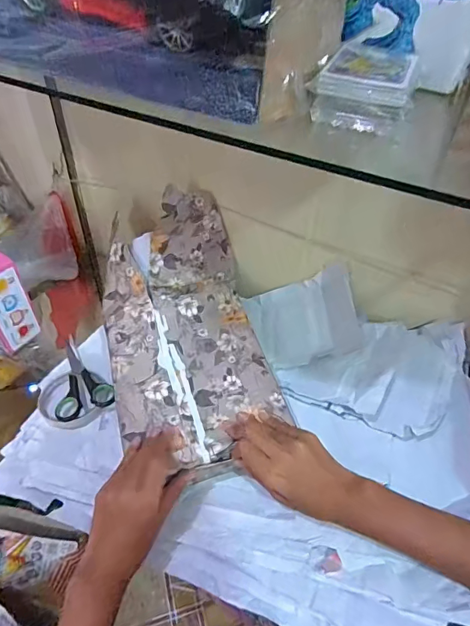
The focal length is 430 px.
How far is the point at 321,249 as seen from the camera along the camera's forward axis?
579mm

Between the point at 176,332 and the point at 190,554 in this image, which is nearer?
the point at 190,554

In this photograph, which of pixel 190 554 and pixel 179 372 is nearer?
pixel 190 554

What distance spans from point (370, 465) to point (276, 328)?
0.221 m

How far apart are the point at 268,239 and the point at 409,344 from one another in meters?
0.234

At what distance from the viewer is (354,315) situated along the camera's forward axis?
22.71 inches

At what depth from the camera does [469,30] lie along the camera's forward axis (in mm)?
261

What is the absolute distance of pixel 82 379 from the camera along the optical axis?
569mm

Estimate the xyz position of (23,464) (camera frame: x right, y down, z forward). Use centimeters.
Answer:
(-24.3, 17.5, 49.9)

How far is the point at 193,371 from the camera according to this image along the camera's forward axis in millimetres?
520

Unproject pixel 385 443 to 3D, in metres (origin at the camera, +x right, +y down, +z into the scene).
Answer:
(0.174, 0.151, 0.502)

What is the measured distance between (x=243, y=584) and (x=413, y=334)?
347 millimetres

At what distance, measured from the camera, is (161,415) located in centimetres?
48.5

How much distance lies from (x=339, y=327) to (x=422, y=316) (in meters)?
0.112

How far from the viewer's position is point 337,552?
0.434 m

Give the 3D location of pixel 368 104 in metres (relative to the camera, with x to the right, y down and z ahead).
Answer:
(0.072, -0.113, 0.233)

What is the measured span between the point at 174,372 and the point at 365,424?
0.236m

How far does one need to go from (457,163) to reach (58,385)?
1.721 feet

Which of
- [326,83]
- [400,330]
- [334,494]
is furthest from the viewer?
[400,330]

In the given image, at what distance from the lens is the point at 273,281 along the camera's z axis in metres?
0.632

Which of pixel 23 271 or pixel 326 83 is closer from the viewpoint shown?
pixel 326 83

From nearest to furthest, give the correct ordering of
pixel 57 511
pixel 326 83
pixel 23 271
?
pixel 326 83
pixel 57 511
pixel 23 271

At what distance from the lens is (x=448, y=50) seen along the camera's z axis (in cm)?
27.0
